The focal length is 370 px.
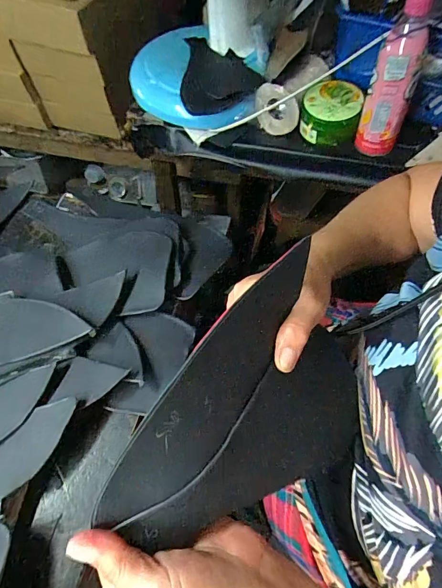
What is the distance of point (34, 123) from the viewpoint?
39.24 inches

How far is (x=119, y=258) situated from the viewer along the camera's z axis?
0.39 meters

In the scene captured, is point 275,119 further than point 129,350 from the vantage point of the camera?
Yes

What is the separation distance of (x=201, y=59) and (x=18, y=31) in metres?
0.41

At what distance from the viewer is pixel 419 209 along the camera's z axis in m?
0.37

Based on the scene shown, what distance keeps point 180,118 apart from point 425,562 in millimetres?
688

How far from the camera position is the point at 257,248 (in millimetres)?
1062

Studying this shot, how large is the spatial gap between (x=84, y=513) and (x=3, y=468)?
7.3 cm

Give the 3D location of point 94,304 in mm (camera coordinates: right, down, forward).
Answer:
(-122, 10, 357)

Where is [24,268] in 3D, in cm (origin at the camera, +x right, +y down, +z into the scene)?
(-20.1, -2.6, 37.7)

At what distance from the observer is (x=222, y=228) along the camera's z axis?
101.2 cm

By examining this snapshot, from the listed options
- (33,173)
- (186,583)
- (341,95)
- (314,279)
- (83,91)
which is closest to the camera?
(186,583)

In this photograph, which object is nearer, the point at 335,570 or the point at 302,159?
the point at 335,570

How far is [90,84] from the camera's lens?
83.1 cm

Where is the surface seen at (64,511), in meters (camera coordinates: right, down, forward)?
(-0.123, 0.172, 0.290)

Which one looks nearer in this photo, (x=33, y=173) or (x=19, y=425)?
(x=19, y=425)

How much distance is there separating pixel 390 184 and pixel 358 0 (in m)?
0.34

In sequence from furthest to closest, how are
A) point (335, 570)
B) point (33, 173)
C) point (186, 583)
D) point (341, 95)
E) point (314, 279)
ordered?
1. point (33, 173)
2. point (341, 95)
3. point (335, 570)
4. point (314, 279)
5. point (186, 583)

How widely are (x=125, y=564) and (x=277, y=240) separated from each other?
3.076 ft

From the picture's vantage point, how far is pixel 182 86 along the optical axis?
2.165 ft

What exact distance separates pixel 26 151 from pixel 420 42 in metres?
1.06

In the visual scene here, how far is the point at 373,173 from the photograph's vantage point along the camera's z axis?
2.033ft

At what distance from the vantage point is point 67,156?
1079 mm
